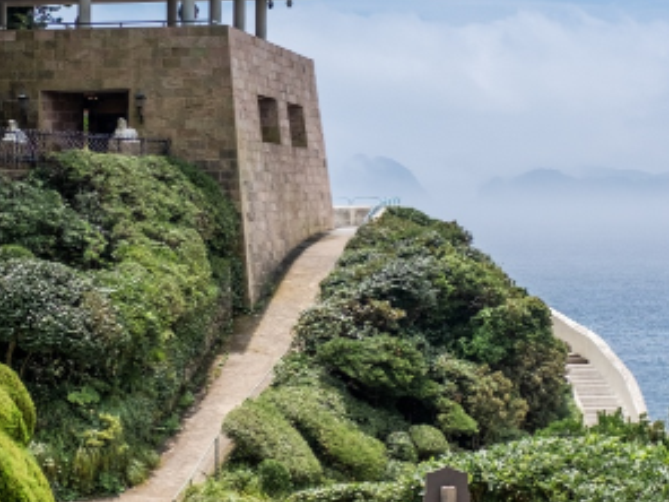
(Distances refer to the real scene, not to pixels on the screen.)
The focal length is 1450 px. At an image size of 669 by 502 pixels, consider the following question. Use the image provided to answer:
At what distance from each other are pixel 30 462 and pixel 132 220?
16132mm

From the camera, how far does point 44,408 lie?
19.0 meters

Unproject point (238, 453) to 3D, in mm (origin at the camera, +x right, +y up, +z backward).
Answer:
(-1317, -2761, -19888)

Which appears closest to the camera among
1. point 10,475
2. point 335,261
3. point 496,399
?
point 10,475

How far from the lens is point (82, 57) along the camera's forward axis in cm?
2844

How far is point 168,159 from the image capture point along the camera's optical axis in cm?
2706

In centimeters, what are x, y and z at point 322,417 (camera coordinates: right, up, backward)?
(-19, -244, -2150)

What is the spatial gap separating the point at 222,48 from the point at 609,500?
683 inches

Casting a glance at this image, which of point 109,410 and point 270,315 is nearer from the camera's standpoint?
point 109,410

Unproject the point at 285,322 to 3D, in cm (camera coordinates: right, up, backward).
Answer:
(-91, -132, -2709)

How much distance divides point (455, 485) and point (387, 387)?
41.7 ft

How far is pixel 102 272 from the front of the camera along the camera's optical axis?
21.6 meters

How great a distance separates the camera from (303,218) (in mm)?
33016

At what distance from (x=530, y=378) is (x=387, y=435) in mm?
4429

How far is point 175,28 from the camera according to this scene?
93.1ft

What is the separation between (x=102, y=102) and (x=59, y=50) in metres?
3.02

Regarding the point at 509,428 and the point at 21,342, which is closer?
the point at 21,342

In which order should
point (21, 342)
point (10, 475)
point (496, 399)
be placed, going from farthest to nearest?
point (496, 399) → point (21, 342) → point (10, 475)

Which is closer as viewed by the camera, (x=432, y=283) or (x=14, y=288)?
(x=14, y=288)

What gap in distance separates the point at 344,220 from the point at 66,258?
1747cm

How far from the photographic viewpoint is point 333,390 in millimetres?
23085

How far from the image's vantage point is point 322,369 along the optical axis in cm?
2360

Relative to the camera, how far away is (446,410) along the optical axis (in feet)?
78.3
